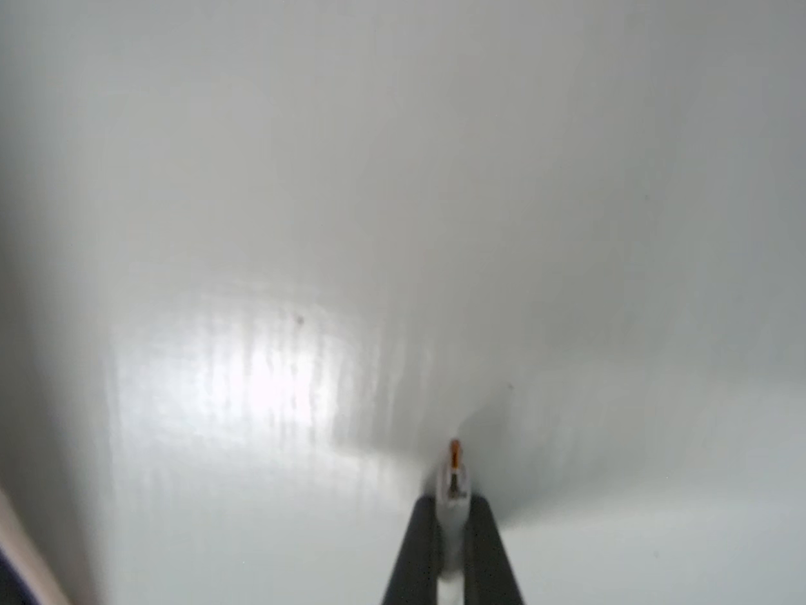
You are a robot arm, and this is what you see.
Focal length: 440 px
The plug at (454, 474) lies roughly 1.3 centimeters from the fingertips.
